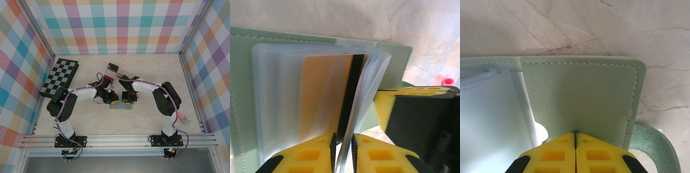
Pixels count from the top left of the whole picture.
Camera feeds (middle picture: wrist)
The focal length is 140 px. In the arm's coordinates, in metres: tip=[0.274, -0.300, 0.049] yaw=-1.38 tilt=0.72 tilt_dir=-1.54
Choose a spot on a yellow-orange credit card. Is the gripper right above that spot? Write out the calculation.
Yellow-orange credit card: at (323, 97)
Spot straight below the gripper: (321, 118)
Gap right in the picture ~ 0.004 m
Gap up in the picture ~ 0.019 m
Picture right, in the arm's axes = (cos(yaw), sin(yaw)) = (cos(-1.38), sin(-1.38)) = (0.190, -0.982)
Picture up, in the arm's axes = (-sin(yaw), cos(yaw)) = (0.982, 0.190)
Move = gap right * picture right + gap up * picture up = 0.004 * (0.190, -0.982) + 0.019 * (0.982, 0.190) = (0.019, 0.000) m
Target = tip + move = (0.274, -0.300) + (0.019, 0.000) = (0.293, -0.300) m
Length of the move = sqrt(0.019**2 + 0.000**2) = 0.019 m
Lined up (within 0.02 m)? 0.019 < 0.02, so yes
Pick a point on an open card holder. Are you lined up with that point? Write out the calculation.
Open card holder: at (240, 90)
Spot straight below the gripper: (321, 118)
Gap right in the picture ~ -0.040 m
Gap up in the picture ~ 0.041 m
Picture right, in the arm's axes = (cos(yaw), sin(yaw)) = (cos(-1.38), sin(-1.38)) = (0.190, -0.982)
Picture up, in the arm's axes = (-sin(yaw), cos(yaw)) = (0.982, 0.190)
Move = gap right * picture right + gap up * picture up = -0.040 * (0.190, -0.982) + 0.041 * (0.982, 0.190) = (0.033, 0.047) m
Target = tip + move = (0.274, -0.300) + (0.033, 0.047) = (0.307, -0.253) m
Length of the move = sqrt(0.033**2 + 0.047**2) = 0.057 m
Lined up (within 0.02 m)? 0.057 >= 0.02, so no
